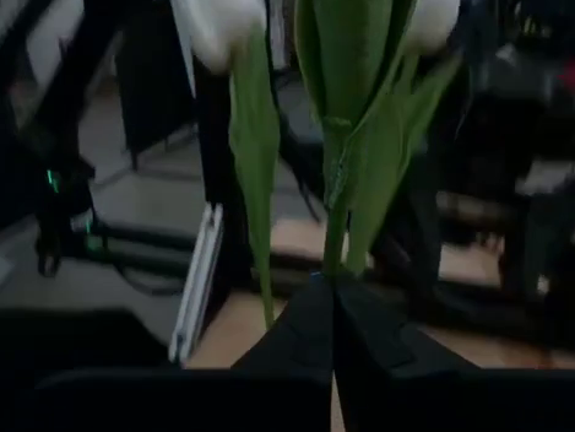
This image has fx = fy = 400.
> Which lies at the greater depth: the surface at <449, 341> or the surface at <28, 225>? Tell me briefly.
The surface at <28, 225> is farther.
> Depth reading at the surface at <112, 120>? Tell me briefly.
Depth: 398.1 cm.
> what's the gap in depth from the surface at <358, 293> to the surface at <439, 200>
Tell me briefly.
It's 17.5 cm farther away.
